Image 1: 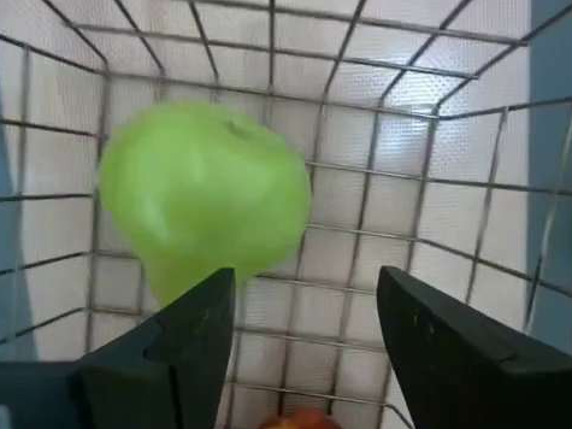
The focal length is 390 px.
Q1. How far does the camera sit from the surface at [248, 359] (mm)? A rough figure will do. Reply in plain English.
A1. It's roughly 201 millimeters from the lens.

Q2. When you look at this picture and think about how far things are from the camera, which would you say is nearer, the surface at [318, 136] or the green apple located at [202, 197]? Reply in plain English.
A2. Looks like the green apple located at [202, 197].

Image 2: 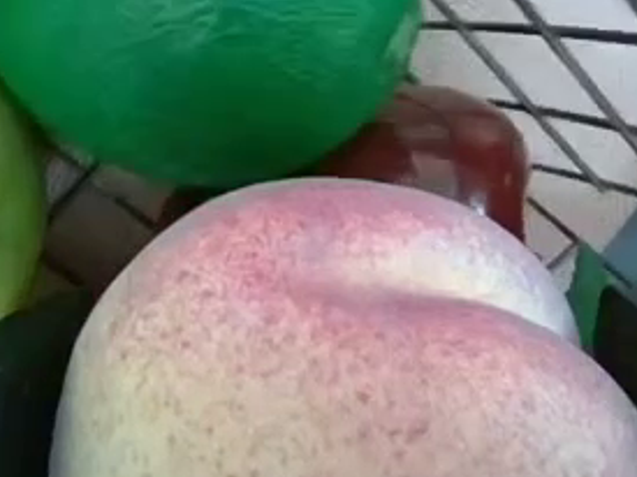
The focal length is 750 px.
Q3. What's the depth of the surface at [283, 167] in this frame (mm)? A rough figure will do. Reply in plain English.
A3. 135 millimeters, roughly.

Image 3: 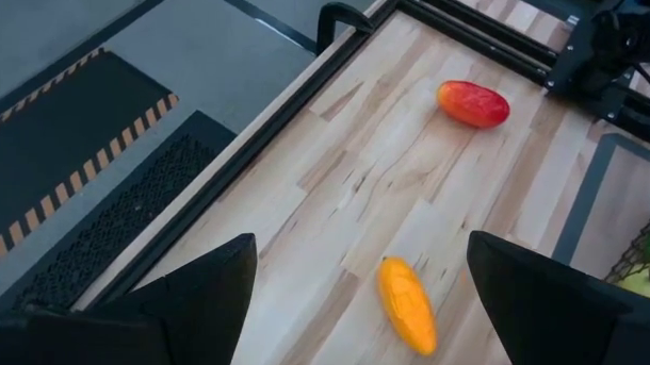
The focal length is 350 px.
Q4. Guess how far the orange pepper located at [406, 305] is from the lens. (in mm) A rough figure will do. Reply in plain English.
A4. Roughly 391 millimeters.

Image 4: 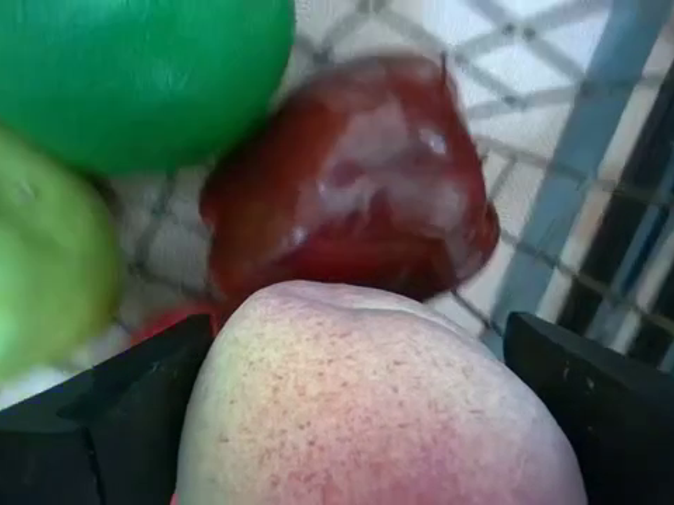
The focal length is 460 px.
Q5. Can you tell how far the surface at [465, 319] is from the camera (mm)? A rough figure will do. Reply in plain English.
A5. 230 millimeters, roughly.

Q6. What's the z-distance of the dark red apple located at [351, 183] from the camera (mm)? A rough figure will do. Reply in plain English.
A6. About 114 millimeters from the camera.

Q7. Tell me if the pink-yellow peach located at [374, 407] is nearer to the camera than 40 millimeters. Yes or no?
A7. no

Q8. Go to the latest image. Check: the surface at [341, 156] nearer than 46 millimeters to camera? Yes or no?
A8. no

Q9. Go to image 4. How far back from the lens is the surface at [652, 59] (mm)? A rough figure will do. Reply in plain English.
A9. Depth: 198 millimeters.

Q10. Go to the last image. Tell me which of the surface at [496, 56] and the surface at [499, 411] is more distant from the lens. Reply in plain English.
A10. That would be the surface at [496, 56].

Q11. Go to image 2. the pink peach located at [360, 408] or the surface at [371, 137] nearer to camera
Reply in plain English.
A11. The pink peach located at [360, 408] is nearer the lens.

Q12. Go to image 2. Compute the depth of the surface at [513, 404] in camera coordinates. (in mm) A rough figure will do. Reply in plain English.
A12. The surface at [513, 404] sits about 73 millimeters away.

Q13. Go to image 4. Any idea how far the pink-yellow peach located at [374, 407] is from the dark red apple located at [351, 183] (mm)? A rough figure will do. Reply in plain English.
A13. About 61 millimeters, straight-line.

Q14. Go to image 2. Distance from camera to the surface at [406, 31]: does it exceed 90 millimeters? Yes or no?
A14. yes

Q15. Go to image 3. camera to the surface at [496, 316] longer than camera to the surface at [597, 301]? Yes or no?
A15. yes

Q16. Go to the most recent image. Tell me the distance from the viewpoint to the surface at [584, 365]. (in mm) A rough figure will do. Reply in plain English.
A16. 81 millimeters from the camera.

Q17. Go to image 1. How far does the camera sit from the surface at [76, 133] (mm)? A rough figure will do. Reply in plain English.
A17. Looks like 182 millimeters.

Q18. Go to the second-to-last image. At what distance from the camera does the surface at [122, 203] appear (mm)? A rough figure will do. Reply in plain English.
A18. The surface at [122, 203] sits about 766 millimeters away.

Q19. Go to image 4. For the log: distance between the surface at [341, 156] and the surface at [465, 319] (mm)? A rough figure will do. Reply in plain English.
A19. Roughly 144 millimeters.

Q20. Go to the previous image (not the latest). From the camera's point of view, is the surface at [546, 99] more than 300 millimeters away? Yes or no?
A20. yes

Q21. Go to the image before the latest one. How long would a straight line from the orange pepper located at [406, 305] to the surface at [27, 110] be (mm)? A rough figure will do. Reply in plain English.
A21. Looks like 1881 millimeters.

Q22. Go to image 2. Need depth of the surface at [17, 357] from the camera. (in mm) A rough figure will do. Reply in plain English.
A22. Maybe 85 millimeters.

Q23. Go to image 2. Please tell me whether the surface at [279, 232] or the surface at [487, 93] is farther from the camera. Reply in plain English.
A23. The surface at [487, 93] sits farther back.

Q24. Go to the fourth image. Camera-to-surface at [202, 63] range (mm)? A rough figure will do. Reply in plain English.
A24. That's 89 millimeters.

